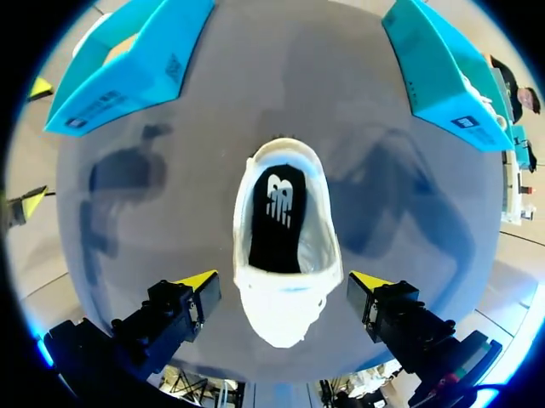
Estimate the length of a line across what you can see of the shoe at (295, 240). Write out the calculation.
Physical size ≈ 9.1 cm
Endpoints: (234, 252), (335, 233)
Apparent size = √((335 − 234)² + (252 − 233)²) = 103 px
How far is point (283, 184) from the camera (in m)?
0.196
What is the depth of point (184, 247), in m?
0.243
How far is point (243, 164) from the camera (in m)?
0.234
